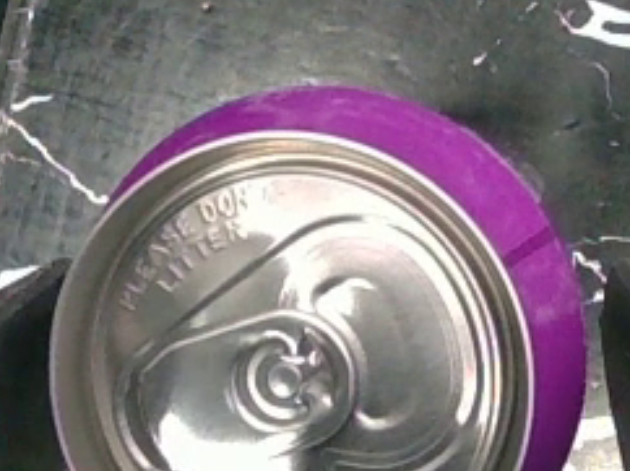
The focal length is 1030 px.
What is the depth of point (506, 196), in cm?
12.0
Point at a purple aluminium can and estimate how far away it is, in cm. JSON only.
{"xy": [318, 349], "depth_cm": 11.3}
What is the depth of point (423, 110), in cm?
12.7
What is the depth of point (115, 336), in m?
0.118
